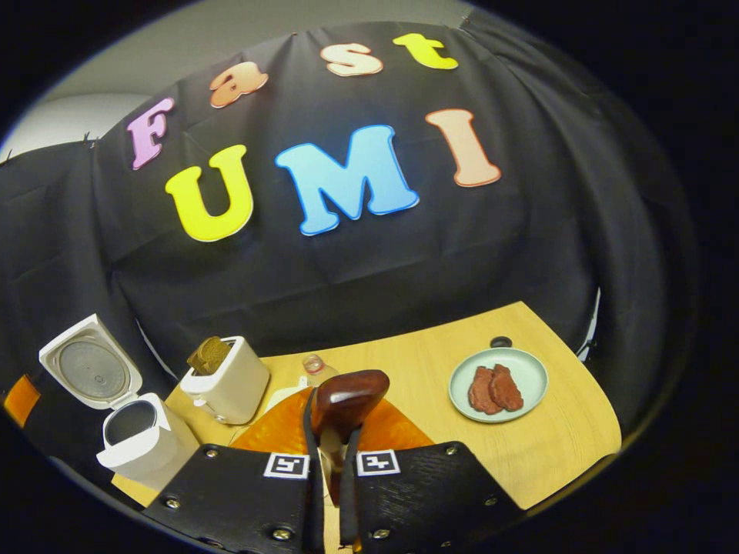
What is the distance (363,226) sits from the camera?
682 mm

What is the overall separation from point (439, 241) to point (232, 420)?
2.508ft

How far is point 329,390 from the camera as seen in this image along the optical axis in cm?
8.4

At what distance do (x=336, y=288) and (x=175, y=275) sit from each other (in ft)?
1.991

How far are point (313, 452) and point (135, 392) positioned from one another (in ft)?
2.107

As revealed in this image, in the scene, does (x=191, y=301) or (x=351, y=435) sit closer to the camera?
(x=351, y=435)

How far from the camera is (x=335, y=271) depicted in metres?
0.721

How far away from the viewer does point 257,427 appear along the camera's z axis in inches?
3.16

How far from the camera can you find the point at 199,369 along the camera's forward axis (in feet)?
1.392

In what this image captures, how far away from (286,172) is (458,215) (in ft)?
1.687

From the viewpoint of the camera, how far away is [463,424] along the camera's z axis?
34.8 cm

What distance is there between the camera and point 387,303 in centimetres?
74.7

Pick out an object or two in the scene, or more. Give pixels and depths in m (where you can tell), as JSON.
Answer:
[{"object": "chopstick holder", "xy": [227, 378], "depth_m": 0.439}, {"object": "table", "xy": [550, 446]}, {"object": "wooden spoon", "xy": [346, 396], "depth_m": 0.082}, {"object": "rice cooker", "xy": [143, 442]}]

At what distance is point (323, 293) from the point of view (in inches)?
29.20

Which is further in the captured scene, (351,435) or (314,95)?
(314,95)

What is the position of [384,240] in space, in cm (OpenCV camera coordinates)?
(4.4, -11.6, 69.2)

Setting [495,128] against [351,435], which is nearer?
[351,435]

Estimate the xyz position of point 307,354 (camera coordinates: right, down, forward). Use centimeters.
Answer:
(-17.9, 26.2, 68.7)
